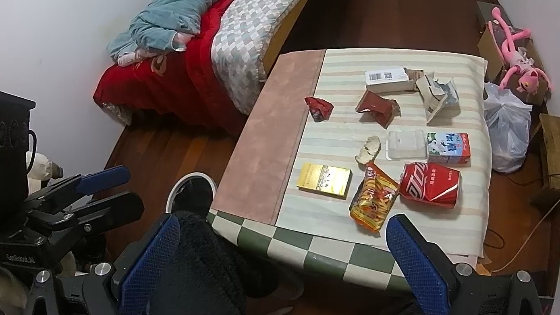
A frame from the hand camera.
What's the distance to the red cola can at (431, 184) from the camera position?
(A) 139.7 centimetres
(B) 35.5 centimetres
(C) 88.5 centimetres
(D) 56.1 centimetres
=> B
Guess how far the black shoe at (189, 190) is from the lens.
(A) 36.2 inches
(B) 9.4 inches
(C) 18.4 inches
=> A
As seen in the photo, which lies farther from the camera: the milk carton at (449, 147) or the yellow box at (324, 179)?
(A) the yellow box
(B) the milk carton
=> A
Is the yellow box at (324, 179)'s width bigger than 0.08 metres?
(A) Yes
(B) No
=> B
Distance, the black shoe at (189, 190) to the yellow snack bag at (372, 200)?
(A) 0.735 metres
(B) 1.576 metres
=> A
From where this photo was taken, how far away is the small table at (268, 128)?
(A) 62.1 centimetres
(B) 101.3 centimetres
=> A
